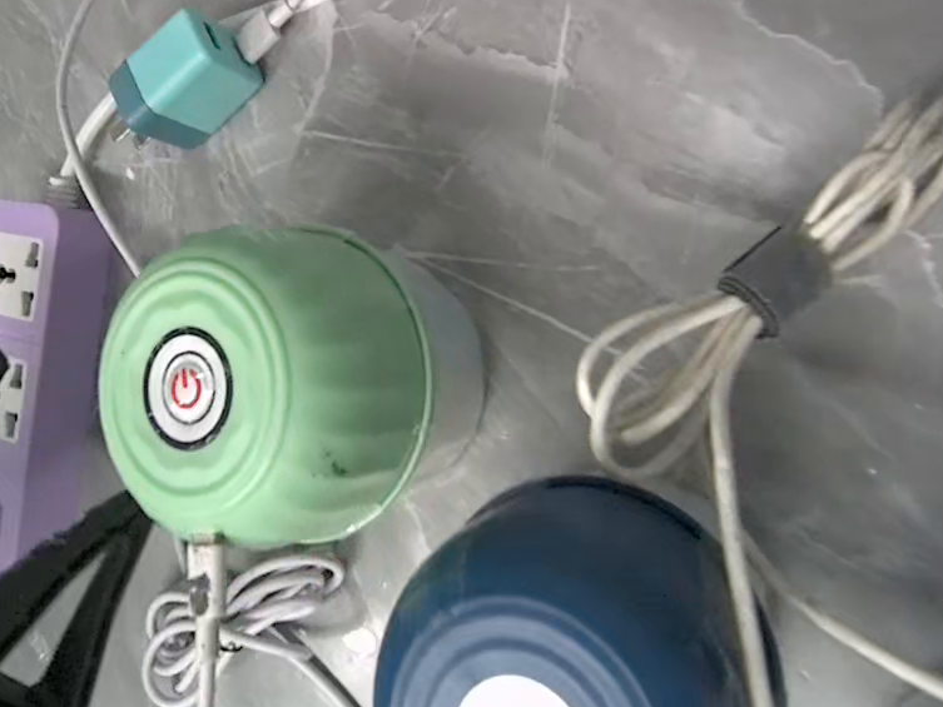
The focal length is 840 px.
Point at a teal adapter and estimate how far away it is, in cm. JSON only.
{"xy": [185, 81], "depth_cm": 32.2}
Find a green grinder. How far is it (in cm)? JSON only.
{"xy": [294, 358], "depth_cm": 20.7}
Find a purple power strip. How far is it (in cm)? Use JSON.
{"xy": [44, 279], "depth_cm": 36.4}
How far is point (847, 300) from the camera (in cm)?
24.6
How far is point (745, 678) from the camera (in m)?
0.17
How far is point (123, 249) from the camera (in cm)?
38.0
